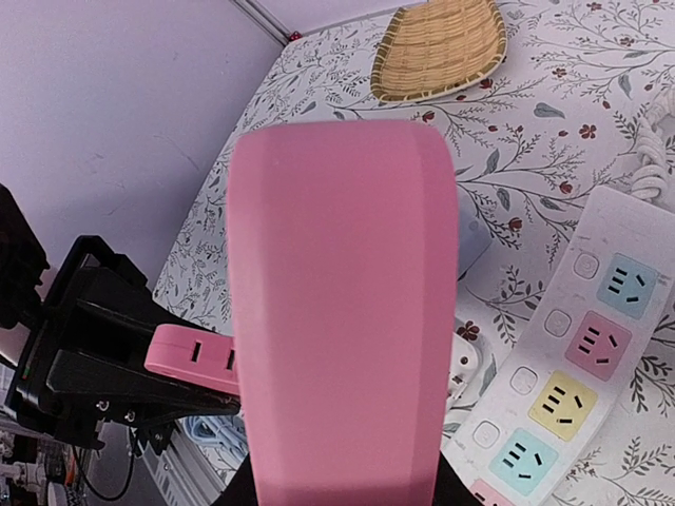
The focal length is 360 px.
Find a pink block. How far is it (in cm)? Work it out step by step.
Pixel: (343, 208)
Edge pixels: (233, 313), (452, 313)
Size in pixels = 452 - 233 = 219 px
Real size ≈ 2.9 cm
Distance from the camera = focal length · real size / size in pixels = 360 · 2.9 / 219 = 4.8 cm
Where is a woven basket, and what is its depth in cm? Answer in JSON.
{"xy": [441, 44], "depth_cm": 38.3}
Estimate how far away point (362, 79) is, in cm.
46.5
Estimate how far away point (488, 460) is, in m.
0.186
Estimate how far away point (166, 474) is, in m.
0.410
